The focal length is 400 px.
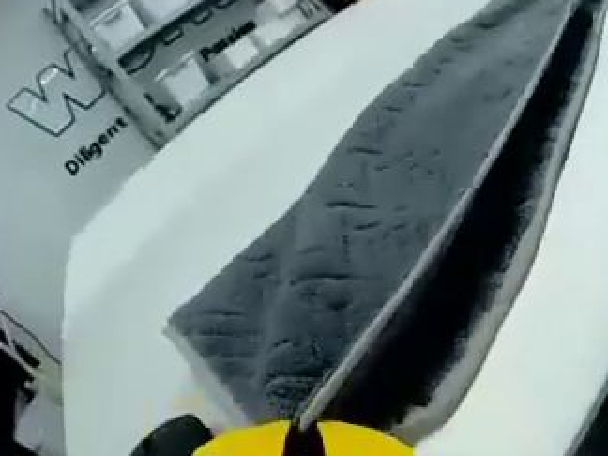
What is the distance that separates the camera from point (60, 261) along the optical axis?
237.7 cm

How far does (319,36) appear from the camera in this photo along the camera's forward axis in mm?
1096

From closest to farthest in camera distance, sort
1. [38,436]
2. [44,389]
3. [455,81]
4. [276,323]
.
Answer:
1. [276,323]
2. [455,81]
3. [38,436]
4. [44,389]

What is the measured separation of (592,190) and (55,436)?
225.9 cm

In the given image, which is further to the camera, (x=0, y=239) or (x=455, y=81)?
(x=0, y=239)

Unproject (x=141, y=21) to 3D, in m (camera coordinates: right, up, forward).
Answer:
(-0.989, 1.284, 2.076)

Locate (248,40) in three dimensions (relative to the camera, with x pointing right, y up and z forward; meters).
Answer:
(-0.361, 1.245, 2.419)

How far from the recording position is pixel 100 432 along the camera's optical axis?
22.7 cm

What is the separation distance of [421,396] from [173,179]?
638mm

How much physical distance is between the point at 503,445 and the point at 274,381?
0.088 m

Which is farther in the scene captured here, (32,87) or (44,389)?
(32,87)

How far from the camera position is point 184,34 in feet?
8.779

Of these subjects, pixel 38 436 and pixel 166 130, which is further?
pixel 166 130

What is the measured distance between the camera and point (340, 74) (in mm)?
558

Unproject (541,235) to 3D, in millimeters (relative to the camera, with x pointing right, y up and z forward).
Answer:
(106, -2, 155)

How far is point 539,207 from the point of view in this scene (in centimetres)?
15.9

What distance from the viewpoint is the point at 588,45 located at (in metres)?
0.229

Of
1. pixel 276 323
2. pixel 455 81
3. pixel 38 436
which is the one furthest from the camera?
pixel 38 436

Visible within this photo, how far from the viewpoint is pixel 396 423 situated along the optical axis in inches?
4.91

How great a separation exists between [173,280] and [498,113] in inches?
11.46

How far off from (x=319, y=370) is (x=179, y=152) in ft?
2.675

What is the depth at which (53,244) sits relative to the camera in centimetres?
233.9

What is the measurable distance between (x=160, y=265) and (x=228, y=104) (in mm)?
730
